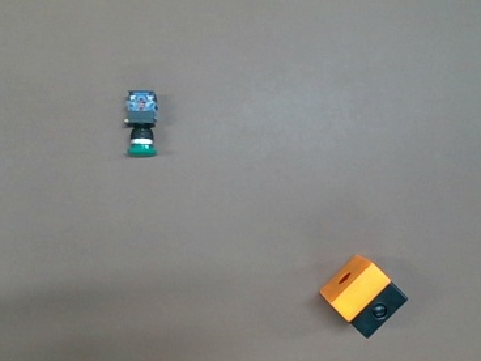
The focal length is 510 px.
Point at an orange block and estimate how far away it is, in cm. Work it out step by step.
Pixel: (353, 288)
Endpoints: (333, 308), (375, 266)
Span in the image = sqrt((375 - 333)**2 + (308 - 266)**2) = 59 px
Actual span ~ 7.1 cm
Depth = focal length * actual span / span in the image = 510 * 7.1 / 59 = 61.4 cm
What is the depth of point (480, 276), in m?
0.684
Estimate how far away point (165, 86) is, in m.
0.657
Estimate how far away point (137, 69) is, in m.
0.654
